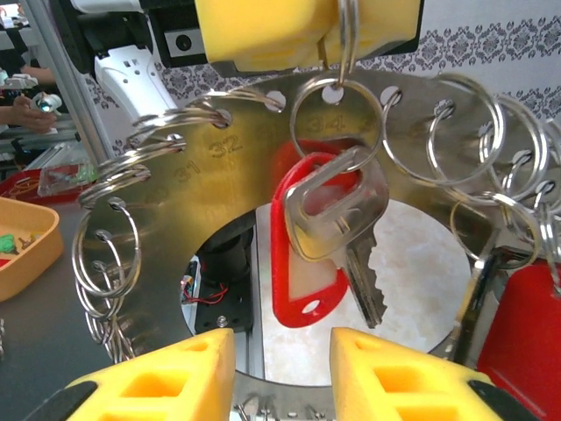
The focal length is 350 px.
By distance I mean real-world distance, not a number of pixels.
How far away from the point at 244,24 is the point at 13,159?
125.5 cm

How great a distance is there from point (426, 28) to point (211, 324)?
0.63m

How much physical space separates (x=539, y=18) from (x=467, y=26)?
13.6cm

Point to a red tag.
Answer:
(302,263)

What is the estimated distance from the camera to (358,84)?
0.368 ft

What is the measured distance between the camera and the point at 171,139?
115 millimetres

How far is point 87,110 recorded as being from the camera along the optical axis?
629 mm

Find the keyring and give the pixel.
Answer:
(330, 96)

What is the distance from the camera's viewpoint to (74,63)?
1.338 feet

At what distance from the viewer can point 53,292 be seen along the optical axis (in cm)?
49.3

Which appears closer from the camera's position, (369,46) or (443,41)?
(369,46)

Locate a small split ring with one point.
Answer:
(337, 115)

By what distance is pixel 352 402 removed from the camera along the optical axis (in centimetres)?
6.8

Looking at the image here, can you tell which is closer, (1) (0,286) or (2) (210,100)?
(2) (210,100)

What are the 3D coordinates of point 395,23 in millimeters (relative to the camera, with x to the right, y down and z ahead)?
(23, -37, 67)

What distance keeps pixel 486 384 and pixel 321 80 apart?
9.0 centimetres

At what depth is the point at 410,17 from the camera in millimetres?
70

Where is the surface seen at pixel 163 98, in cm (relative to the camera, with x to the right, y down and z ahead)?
(-14.0, -13.8, 41.0)

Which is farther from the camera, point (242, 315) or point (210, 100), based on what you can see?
point (242, 315)

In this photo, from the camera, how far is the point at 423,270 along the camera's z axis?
0.47m
